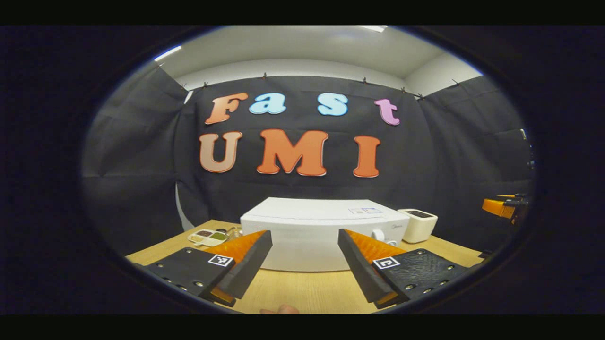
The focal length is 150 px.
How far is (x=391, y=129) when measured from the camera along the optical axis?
33.43 inches

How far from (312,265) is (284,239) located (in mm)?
127

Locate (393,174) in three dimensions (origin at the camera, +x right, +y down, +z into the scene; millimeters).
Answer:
(554, 14, 800)

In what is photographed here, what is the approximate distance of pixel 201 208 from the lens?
0.898m

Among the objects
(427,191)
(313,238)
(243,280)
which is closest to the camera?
(243,280)

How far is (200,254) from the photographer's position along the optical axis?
2.89 inches

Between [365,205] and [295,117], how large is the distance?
662 millimetres

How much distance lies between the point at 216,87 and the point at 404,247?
5.251ft

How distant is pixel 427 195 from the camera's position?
0.765 meters

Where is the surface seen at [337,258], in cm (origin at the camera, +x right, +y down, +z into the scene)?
(9.1, 24.7, 31.9)

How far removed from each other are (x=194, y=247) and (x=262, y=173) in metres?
0.550

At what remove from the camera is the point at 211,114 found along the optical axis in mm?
842

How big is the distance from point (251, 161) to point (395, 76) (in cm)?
196.4

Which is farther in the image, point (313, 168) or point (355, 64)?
point (355, 64)

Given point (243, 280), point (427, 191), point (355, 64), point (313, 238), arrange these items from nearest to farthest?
1. point (243, 280)
2. point (313, 238)
3. point (427, 191)
4. point (355, 64)

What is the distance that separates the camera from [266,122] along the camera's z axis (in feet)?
2.726

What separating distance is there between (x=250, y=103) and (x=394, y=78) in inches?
65.95

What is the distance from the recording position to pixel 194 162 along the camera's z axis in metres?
0.849

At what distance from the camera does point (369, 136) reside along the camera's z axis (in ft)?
2.730

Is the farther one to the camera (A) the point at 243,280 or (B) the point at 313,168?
(B) the point at 313,168

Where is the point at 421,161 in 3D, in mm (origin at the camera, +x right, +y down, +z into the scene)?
(830, -88, 808)

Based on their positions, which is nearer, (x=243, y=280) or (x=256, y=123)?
(x=243, y=280)

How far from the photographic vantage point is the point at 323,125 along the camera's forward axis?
829 millimetres
